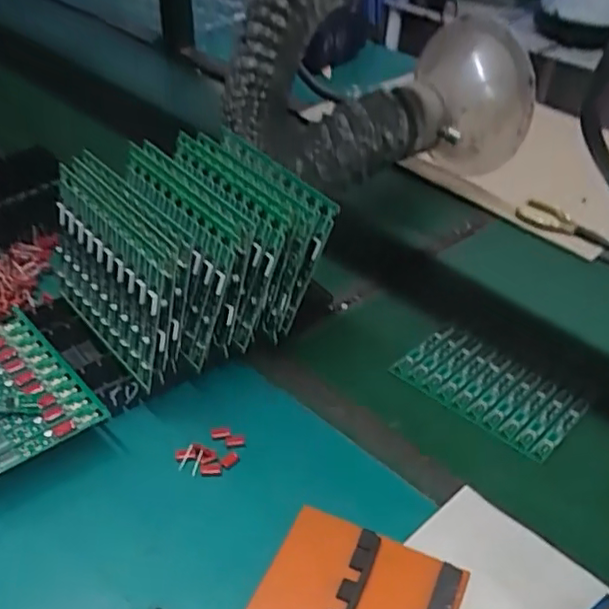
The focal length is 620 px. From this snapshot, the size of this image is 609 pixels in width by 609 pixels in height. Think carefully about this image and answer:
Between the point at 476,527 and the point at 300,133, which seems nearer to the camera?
the point at 476,527

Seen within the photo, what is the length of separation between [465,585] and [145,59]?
3.428 feet

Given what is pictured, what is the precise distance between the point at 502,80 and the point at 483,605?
649mm

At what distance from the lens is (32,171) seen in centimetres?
77.7

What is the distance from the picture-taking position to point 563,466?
21.32 inches

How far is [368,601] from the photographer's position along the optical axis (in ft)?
1.286

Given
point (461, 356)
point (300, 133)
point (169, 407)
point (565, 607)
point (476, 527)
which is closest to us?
point (565, 607)

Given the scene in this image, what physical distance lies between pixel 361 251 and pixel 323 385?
247mm

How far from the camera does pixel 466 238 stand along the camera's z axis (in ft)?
2.618

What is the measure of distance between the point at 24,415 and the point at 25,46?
2.733 feet

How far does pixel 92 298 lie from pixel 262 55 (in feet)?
1.263

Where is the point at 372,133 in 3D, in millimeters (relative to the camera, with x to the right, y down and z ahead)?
(71, -166, 707)

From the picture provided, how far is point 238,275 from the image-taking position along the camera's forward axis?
0.525 metres

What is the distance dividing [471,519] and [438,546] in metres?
0.038

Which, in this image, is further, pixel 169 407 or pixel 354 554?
pixel 169 407

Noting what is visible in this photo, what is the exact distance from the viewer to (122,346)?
52.5 centimetres

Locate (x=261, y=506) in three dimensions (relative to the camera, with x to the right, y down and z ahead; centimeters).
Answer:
(-3.3, 15.6, 45.5)

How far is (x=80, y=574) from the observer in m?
0.411

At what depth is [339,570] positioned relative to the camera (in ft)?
1.343

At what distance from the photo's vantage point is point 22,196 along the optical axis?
29.76 inches

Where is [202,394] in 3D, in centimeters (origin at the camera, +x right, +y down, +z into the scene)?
(-9.0, 8.3, 54.6)

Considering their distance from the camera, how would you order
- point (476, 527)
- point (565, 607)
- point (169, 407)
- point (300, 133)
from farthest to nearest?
1. point (300, 133)
2. point (169, 407)
3. point (476, 527)
4. point (565, 607)

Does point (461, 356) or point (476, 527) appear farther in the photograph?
point (461, 356)
